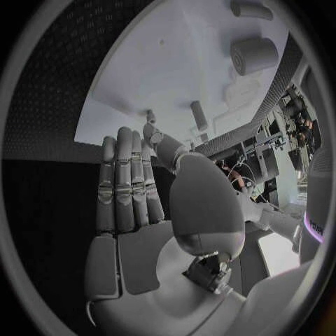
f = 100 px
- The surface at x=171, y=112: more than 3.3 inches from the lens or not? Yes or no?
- yes
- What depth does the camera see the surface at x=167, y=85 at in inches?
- approximately 3.9 inches
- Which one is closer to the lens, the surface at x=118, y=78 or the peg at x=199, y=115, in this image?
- the surface at x=118, y=78
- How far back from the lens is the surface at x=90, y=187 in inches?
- approximately 9.3 inches
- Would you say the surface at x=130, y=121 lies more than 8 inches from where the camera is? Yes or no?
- no
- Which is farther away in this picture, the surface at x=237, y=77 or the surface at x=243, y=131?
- the surface at x=243, y=131
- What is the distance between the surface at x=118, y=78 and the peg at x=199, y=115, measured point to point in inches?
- approximately 4.5 inches
